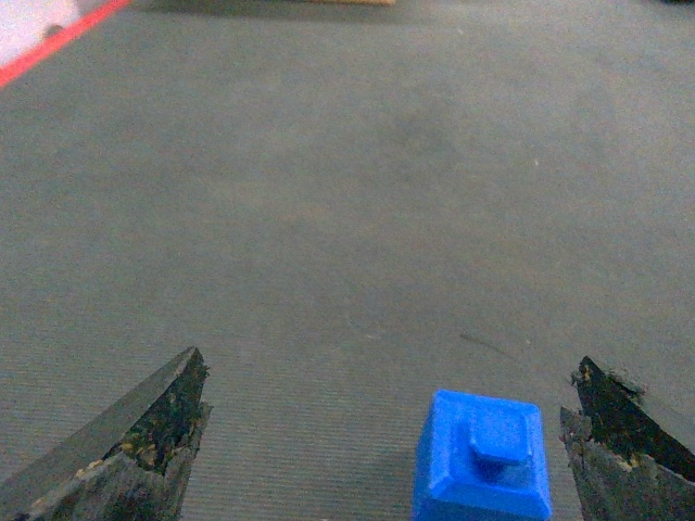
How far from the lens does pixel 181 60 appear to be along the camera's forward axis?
64.5 centimetres

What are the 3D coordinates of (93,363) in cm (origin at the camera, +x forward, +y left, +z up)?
(27.9, 16.9, -5.9)

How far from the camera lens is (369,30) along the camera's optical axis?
772 mm

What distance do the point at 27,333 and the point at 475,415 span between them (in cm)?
29.4

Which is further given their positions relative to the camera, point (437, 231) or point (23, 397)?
point (437, 231)

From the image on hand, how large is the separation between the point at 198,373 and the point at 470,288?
26.8 cm

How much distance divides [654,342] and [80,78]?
718 mm

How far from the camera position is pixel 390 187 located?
1.416 ft

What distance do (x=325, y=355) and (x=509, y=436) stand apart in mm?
149

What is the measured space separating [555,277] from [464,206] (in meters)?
0.108

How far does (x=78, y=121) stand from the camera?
1.660 ft

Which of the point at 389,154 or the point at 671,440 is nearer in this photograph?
the point at 671,440

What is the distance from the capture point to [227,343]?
0.293 metres

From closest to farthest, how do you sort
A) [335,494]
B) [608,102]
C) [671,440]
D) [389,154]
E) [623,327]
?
[671,440] < [335,494] < [623,327] < [389,154] < [608,102]

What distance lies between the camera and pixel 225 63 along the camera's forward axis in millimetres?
644

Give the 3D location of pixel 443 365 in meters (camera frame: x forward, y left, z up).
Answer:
(0.287, -0.056, -0.061)

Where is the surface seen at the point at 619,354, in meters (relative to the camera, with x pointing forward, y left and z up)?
(0.299, -0.180, -0.057)

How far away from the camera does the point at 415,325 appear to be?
309 mm

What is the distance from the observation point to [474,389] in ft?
0.905

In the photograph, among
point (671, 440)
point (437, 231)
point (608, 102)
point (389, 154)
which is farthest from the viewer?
point (608, 102)

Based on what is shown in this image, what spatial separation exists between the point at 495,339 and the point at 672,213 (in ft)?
0.853

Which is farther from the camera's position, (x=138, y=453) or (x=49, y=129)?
(x=49, y=129)

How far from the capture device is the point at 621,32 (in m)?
0.843
